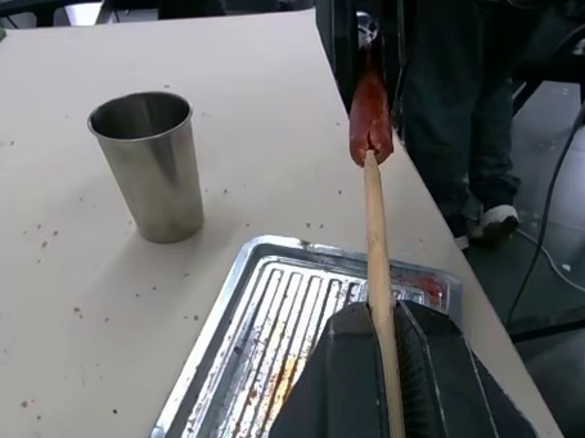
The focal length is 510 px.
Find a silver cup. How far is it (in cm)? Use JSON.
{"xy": [136, 148], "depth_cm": 28.7}
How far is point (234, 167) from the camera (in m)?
0.40
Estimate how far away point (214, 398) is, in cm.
24.3
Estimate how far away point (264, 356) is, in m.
0.26
